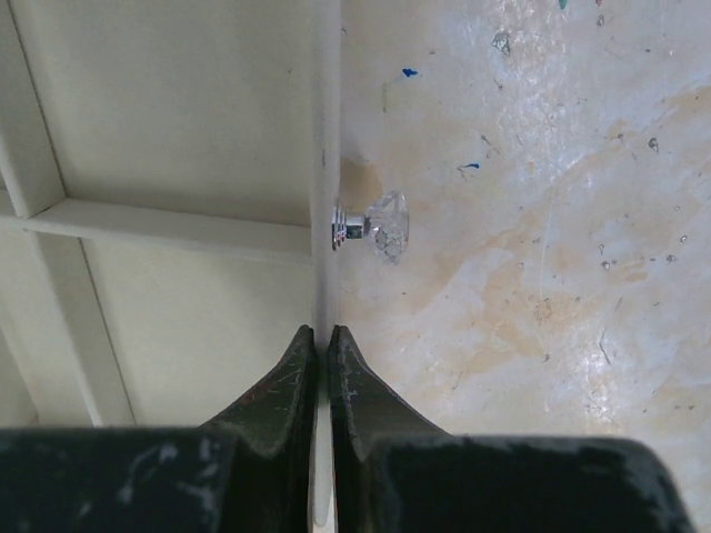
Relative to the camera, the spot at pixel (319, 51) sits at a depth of 116 millimeters.
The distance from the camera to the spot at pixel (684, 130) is 143 millimeters.
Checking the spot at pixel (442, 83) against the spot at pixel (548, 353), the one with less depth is the spot at pixel (442, 83).
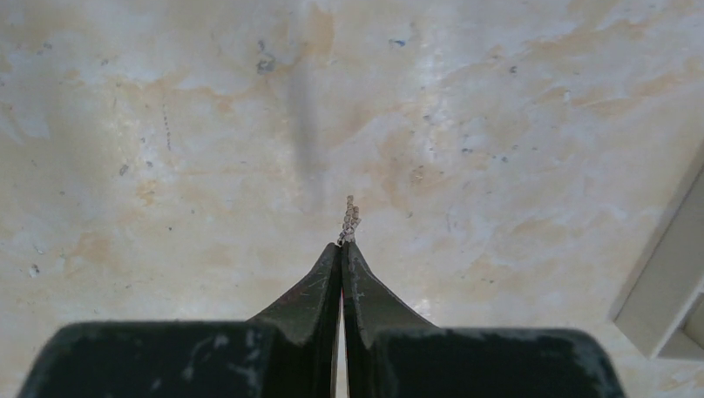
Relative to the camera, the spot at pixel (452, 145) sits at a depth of 183 millimeters.
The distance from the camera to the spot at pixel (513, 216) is 202 millimeters.
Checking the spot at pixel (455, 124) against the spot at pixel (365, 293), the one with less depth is the spot at pixel (365, 293).
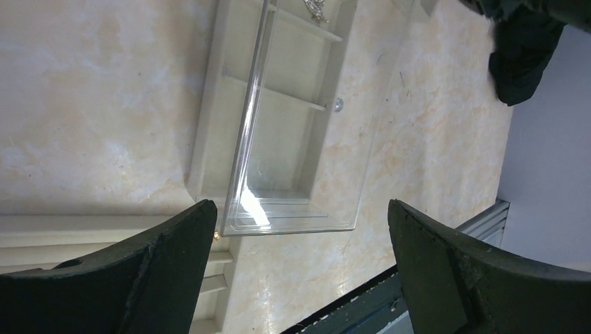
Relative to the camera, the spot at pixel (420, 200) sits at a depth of 539 millimeters.
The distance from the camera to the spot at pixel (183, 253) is 107 millimeters.
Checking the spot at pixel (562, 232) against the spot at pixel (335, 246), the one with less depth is the spot at pixel (335, 246).
